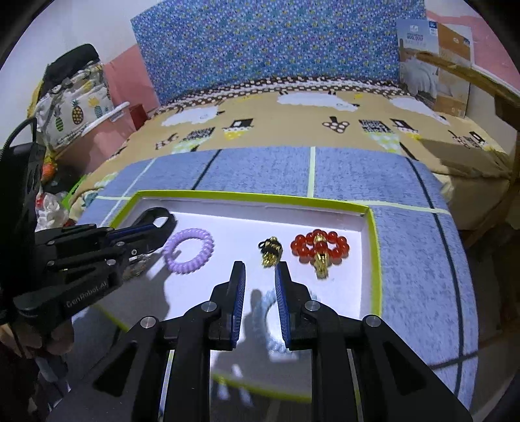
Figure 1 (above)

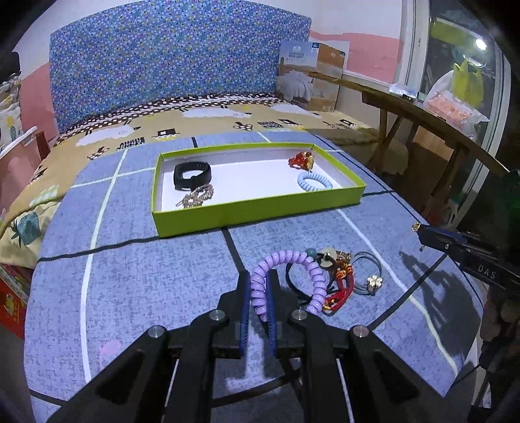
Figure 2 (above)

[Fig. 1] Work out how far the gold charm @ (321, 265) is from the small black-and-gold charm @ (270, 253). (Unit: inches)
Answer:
Approx. 1.8 in.
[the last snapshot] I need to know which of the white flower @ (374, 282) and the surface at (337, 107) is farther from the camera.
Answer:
The surface at (337, 107).
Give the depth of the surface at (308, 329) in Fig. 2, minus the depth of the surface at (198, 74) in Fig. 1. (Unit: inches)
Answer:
-37.5 in.
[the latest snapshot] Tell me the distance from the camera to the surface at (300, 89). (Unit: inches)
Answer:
Approx. 44.5 in.
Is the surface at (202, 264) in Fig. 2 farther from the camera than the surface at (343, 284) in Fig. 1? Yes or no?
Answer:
Yes.
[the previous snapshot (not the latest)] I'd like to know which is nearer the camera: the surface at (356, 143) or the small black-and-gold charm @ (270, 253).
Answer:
The small black-and-gold charm @ (270, 253).
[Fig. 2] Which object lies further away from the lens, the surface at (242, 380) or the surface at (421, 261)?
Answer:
The surface at (421, 261).
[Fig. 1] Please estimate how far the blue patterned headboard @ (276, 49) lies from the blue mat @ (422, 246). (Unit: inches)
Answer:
Approx. 49.5 in.
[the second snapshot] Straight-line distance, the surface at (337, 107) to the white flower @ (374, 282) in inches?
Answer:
Approx. 61.3 in.
